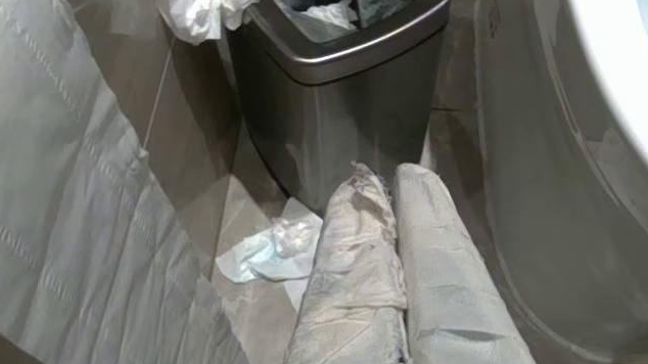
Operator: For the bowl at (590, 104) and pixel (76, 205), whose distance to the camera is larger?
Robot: The bowl at (590, 104)
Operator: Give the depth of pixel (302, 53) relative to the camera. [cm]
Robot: Approx. 58.4 cm
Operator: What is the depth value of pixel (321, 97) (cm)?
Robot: Approx. 62.0 cm
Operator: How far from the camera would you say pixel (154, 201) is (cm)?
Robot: Approx. 31.4 cm
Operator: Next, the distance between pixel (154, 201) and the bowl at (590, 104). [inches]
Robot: Approx. 10.9 in
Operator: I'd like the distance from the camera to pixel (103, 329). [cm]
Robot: Approx. 26.9 cm
